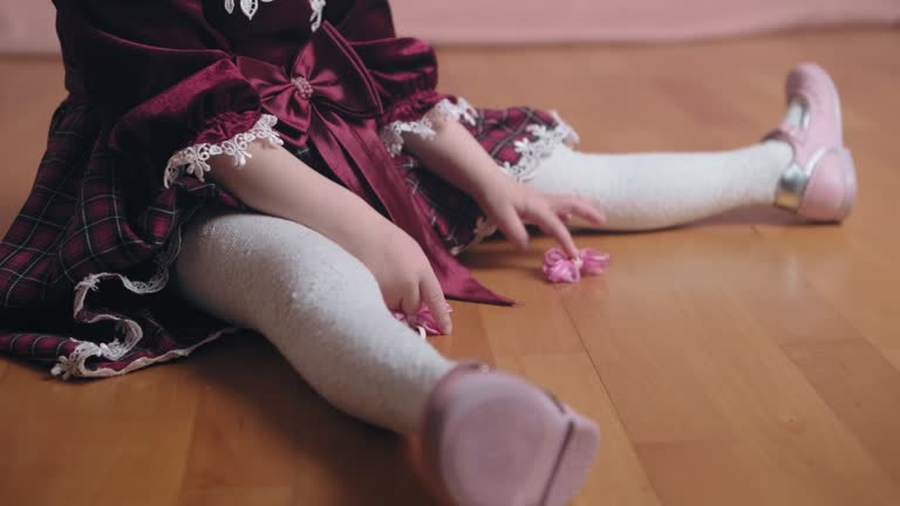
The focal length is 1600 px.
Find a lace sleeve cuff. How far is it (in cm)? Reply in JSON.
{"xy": [229, 148], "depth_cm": 120.1}
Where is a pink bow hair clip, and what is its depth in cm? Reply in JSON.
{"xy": [573, 266], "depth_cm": 136.2}
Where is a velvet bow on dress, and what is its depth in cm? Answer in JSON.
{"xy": [352, 139], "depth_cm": 130.4}
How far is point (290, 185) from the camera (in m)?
1.21
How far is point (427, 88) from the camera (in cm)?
137.0
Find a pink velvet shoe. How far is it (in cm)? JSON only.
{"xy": [816, 150], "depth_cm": 147.7}
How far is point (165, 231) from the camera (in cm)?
121.4
